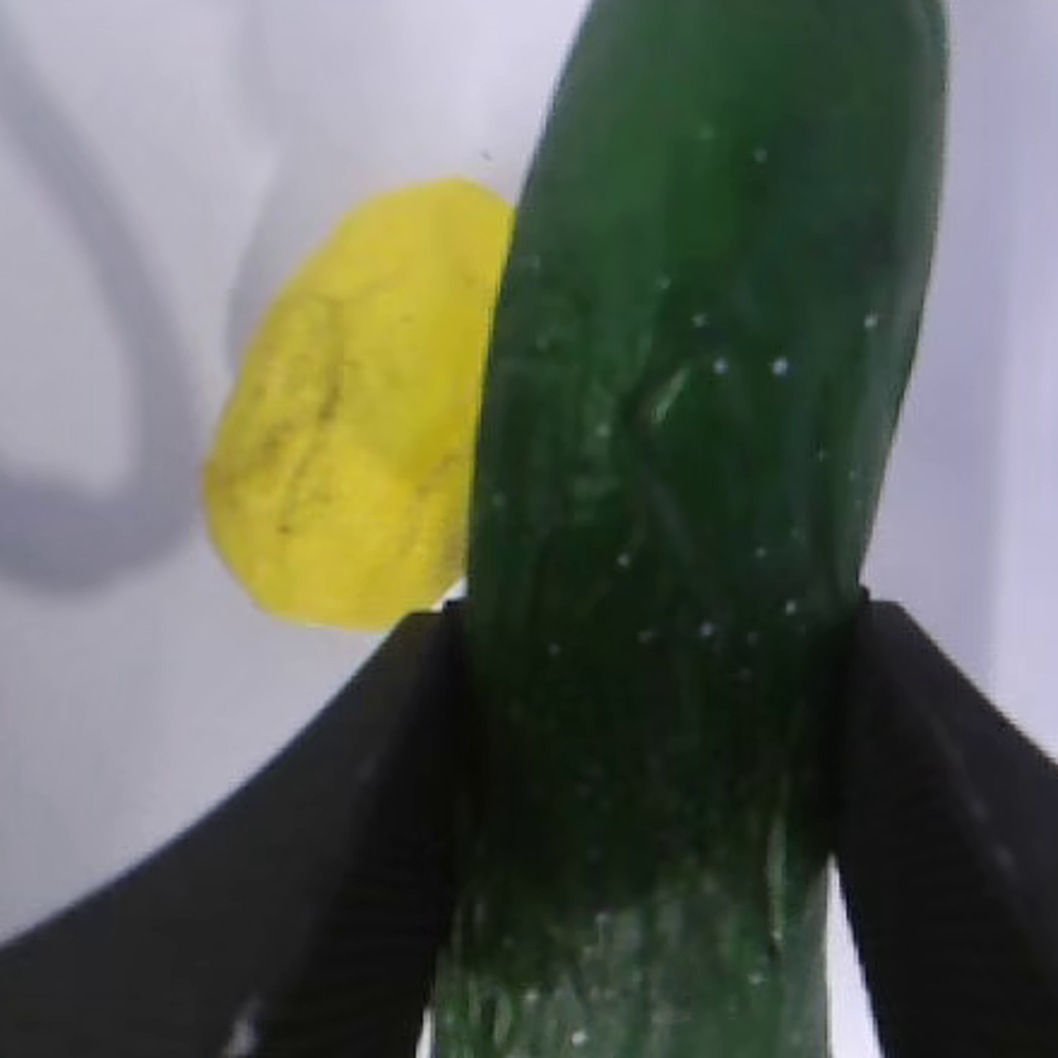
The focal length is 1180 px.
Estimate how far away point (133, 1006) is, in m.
0.059
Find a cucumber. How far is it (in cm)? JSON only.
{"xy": [700, 484], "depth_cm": 10.0}
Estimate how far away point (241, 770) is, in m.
0.202
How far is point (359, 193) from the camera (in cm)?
18.7
